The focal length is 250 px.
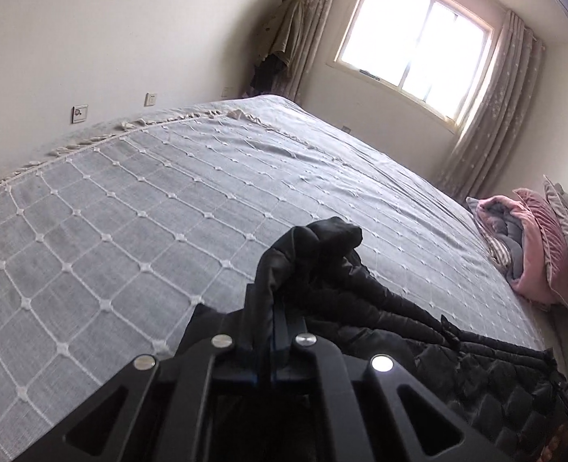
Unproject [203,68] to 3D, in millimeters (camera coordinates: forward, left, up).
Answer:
(1308, 496, 1058)

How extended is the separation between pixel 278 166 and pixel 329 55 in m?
2.012

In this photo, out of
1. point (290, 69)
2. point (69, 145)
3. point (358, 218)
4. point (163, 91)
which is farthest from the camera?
point (290, 69)

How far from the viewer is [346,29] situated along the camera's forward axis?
1737 millimetres

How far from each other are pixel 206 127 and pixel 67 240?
0.539 m

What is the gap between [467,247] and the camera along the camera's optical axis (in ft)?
2.677

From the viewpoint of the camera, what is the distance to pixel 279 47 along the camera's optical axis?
158.6cm

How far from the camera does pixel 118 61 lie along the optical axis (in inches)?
28.21

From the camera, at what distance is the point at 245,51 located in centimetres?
160.8

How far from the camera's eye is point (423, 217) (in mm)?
803

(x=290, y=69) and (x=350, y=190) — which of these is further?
(x=290, y=69)

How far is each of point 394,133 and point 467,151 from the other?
77.8 centimetres

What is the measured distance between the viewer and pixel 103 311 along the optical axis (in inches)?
7.85

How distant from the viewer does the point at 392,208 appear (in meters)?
0.742

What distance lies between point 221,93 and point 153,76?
760 millimetres

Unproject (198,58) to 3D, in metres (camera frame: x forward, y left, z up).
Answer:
(1.213, 0.501, 1.070)

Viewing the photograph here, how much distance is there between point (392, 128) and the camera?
2.117 meters

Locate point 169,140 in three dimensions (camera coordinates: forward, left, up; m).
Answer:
(0.517, 0.265, 0.214)

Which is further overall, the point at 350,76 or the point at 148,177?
the point at 350,76

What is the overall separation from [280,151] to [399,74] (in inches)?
83.26

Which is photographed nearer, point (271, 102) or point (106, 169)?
point (106, 169)

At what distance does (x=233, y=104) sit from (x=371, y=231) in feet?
2.524

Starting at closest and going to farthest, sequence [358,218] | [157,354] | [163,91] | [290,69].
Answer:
[157,354] < [358,218] < [163,91] < [290,69]
